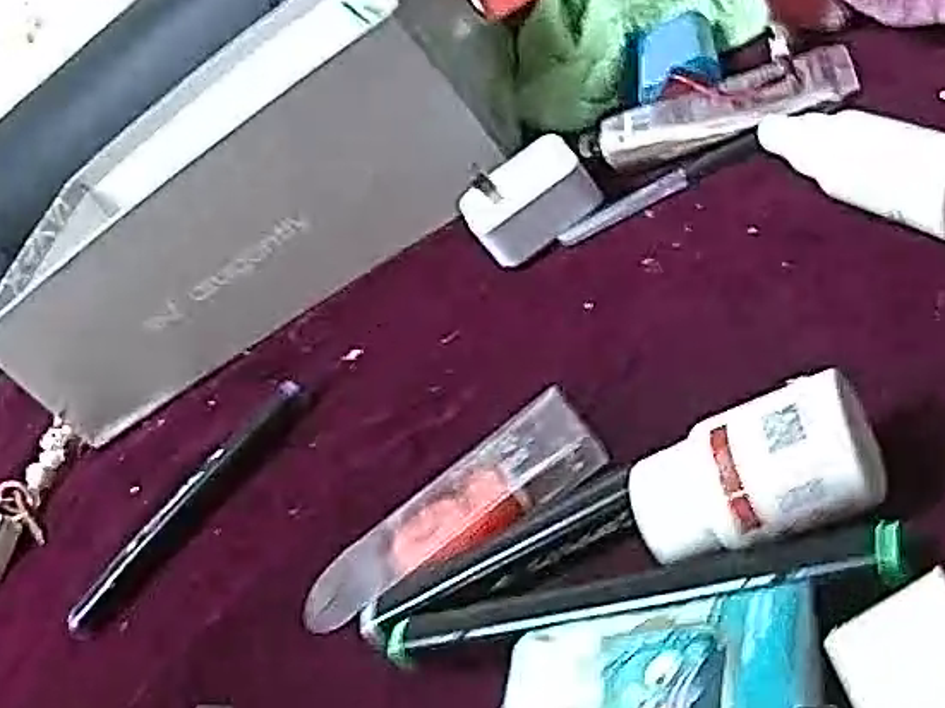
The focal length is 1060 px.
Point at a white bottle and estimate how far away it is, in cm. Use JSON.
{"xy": [760, 465], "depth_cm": 23.4}
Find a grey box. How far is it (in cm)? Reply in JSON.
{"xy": [235, 213], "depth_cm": 45.1}
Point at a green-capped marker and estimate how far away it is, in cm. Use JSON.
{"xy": [650, 592], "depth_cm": 24.5}
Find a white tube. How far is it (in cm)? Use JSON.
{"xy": [889, 165], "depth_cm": 27.8}
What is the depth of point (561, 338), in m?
0.363
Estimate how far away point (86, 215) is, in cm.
60.9
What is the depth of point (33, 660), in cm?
45.1
